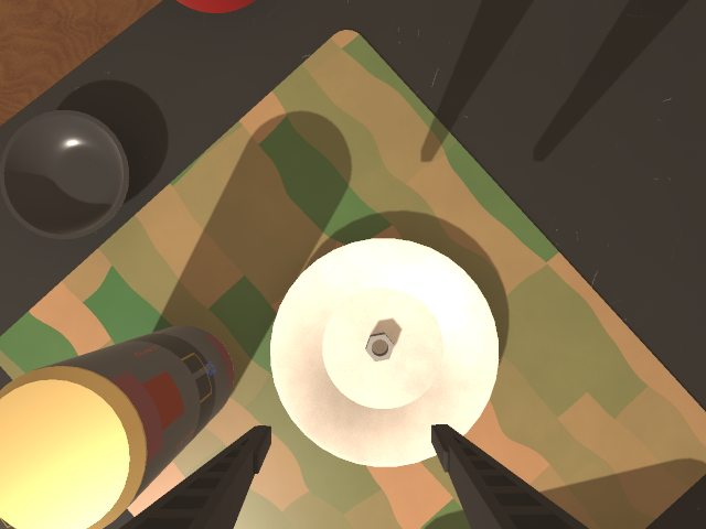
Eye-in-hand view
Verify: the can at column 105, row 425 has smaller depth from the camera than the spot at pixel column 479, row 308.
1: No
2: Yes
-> 2
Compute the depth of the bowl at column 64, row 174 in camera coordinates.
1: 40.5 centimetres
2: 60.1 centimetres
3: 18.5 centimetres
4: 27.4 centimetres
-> 4
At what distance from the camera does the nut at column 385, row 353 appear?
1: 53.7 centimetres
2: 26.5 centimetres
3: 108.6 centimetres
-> 2
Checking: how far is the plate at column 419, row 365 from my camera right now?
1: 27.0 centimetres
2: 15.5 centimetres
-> 1
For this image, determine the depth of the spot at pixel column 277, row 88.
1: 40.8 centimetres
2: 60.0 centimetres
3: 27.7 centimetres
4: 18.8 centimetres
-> 3
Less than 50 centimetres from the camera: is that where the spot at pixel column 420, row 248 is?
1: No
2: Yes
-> 2
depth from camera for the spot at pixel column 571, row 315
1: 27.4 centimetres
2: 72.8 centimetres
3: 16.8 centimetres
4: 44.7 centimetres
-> 1
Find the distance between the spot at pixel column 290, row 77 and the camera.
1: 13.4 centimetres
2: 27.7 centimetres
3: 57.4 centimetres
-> 2
